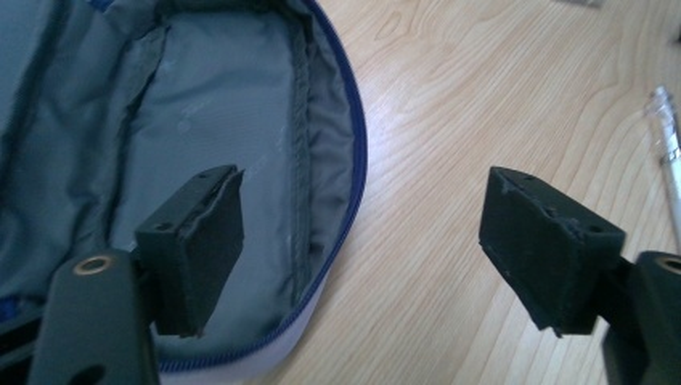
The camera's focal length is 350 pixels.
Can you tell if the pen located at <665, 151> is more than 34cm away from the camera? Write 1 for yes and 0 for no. 0
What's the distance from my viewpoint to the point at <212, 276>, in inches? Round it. 3in.
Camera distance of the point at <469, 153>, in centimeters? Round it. It's about 22cm away.
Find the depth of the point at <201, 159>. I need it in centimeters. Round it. It's 19cm away.
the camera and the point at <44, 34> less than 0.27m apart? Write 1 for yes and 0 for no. 1
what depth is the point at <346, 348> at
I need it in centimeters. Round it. Close to 17cm.
